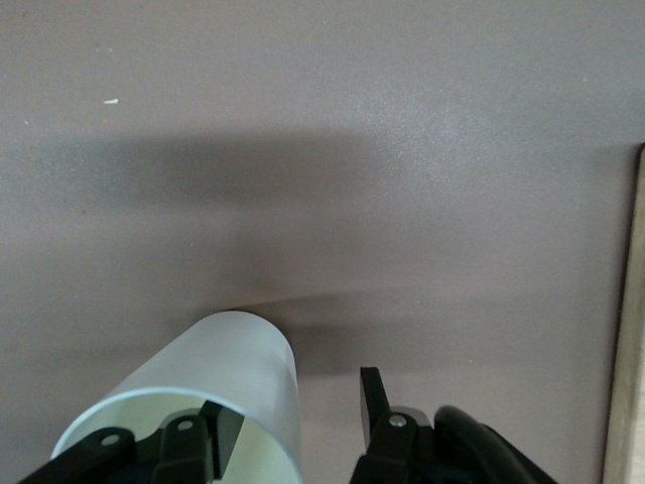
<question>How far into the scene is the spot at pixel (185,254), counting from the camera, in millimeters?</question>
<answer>about 176 mm</answer>
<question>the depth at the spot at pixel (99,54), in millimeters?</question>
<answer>about 159 mm</answer>
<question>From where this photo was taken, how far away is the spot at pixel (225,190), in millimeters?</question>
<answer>about 170 mm</answer>
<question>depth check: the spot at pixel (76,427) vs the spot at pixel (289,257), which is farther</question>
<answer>the spot at pixel (289,257)</answer>
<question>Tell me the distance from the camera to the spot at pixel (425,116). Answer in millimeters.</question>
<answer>about 163 mm</answer>
